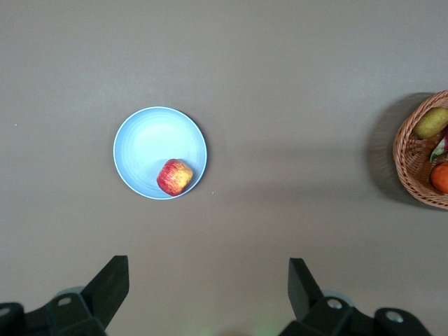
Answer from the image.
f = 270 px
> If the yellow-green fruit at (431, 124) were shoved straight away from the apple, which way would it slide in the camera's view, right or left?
Right
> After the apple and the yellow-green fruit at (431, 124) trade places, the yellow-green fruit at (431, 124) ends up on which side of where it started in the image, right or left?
Left
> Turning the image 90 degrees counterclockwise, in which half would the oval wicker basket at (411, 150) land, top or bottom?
Top
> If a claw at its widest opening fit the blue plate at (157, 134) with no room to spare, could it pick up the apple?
Yes
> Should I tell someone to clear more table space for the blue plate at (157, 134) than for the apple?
Yes
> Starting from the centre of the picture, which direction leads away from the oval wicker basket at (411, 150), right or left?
Left
